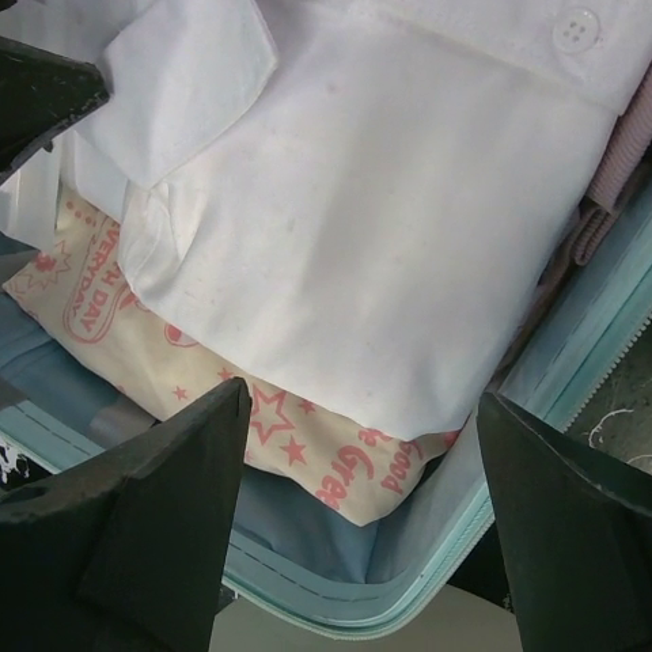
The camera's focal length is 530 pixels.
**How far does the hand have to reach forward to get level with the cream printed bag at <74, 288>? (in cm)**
11.5

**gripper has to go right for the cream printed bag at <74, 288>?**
No

